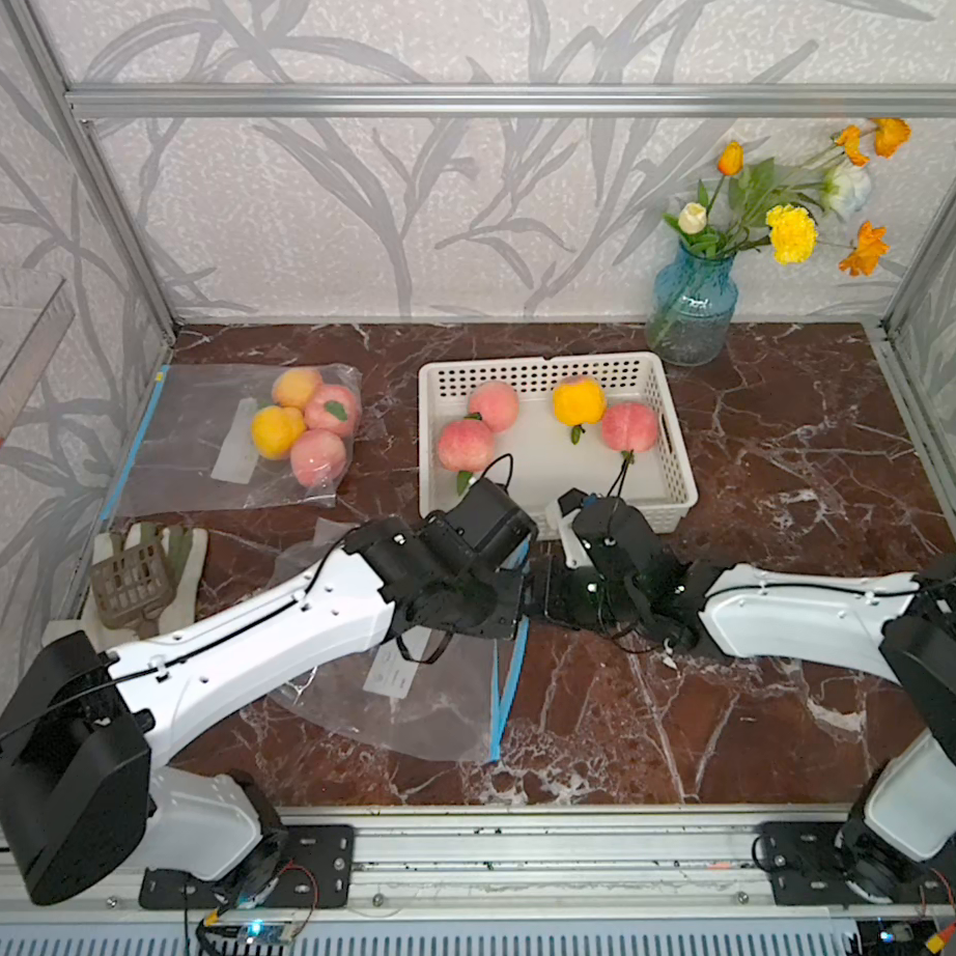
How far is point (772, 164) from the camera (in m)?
1.029
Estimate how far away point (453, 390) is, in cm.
110.6
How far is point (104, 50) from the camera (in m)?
0.931
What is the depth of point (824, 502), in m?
1.025
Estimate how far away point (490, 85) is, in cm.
96.7
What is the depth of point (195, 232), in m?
1.135
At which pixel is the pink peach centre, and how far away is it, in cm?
(461, 445), 100.0 cm
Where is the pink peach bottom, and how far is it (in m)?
(332, 406), 1.044 m
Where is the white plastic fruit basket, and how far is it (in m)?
(540, 428), 1.103 m
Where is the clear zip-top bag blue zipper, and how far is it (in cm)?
(213, 436), 108.7 cm
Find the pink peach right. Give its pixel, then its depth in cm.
(627, 427), 102.9 cm
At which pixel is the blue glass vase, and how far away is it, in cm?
(693, 299), 110.9 cm
